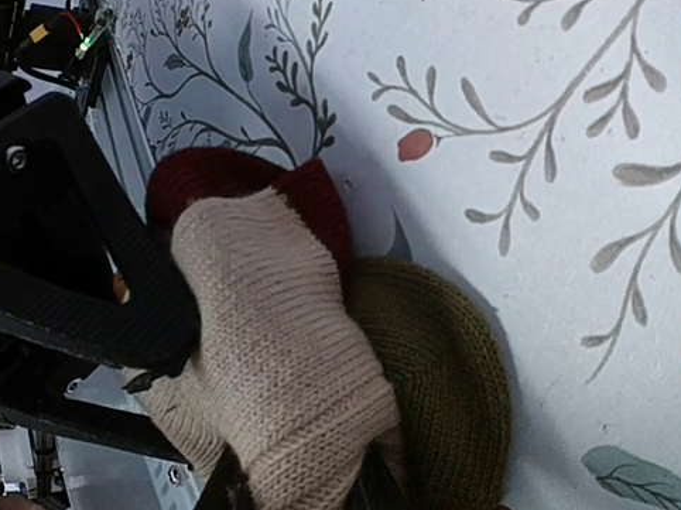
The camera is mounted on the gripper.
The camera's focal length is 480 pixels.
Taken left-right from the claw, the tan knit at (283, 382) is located 0.4 cm to the left.
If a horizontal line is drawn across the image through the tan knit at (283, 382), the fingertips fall below it.
